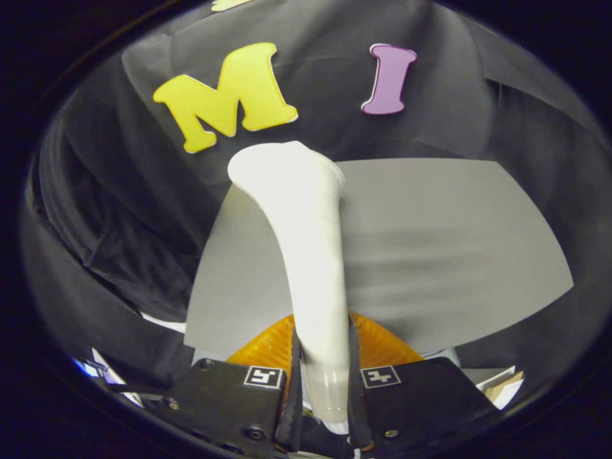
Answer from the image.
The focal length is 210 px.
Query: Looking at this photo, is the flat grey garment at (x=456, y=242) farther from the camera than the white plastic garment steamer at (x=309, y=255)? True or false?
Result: True.
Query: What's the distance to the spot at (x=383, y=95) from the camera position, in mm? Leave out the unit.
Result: 461
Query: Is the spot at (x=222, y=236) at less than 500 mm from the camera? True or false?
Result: True.
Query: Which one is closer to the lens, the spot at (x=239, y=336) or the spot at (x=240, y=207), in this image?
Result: spot at (x=239, y=336)
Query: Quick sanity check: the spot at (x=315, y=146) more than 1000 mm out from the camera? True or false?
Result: False.
